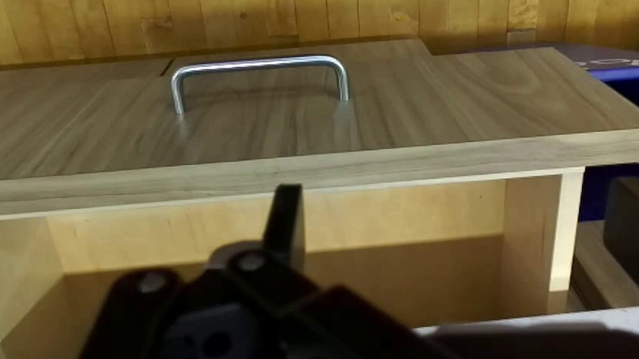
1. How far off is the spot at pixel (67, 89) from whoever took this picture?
40.9 centimetres
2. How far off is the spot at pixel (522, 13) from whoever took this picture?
104.2 centimetres
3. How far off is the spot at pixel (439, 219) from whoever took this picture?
43.5 centimetres
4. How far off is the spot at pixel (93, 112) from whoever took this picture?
36.4 centimetres
